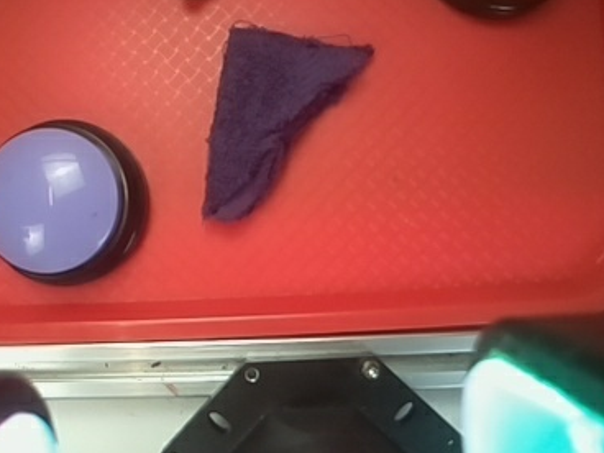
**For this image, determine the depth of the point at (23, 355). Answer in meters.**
about 0.309 m

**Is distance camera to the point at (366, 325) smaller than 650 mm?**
yes

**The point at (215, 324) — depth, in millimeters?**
about 296 mm

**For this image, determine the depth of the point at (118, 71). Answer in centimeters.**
about 30.7 cm

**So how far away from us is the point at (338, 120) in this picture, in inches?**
about 12.2 in

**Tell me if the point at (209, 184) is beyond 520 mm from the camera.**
no

